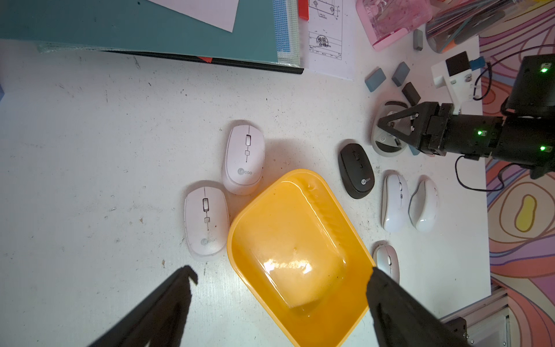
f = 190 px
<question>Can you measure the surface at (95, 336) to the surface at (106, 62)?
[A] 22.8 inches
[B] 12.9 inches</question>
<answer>[B] 12.9 inches</answer>
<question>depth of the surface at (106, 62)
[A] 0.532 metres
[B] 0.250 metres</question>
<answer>[B] 0.250 metres</answer>
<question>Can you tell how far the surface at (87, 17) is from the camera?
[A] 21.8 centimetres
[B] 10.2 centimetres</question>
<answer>[A] 21.8 centimetres</answer>
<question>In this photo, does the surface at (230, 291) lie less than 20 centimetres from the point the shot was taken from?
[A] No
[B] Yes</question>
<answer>[A] No</answer>
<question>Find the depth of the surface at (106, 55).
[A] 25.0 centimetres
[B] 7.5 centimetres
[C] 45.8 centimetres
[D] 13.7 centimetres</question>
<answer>[A] 25.0 centimetres</answer>
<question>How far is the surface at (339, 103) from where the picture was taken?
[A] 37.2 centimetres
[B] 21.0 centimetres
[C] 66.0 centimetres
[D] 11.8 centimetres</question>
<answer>[A] 37.2 centimetres</answer>
